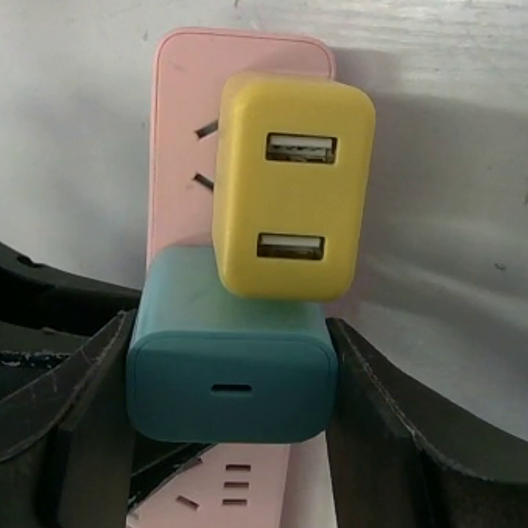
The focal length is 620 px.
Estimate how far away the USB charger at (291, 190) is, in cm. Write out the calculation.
Physical size ~ 4.1 cm
Edges: (284, 299), (300, 77)
Apparent size = sqrt((300 - 284)**2 + (299 - 77)**2) = 223 px
Depth = focal length * physical size / apparent size = 620 * 4.1 / 223 = 11.4 cm
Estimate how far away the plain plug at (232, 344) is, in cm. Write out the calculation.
Physical size ~ 3.9 cm
Edges: (130, 344), (332, 344)
Apparent size = 332 - 130 = 202 px
Depth = focal length * physical size / apparent size = 620 * 3.9 / 202 = 12.0 cm
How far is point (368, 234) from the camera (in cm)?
17.0
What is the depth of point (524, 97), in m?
0.14
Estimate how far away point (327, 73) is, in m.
0.15
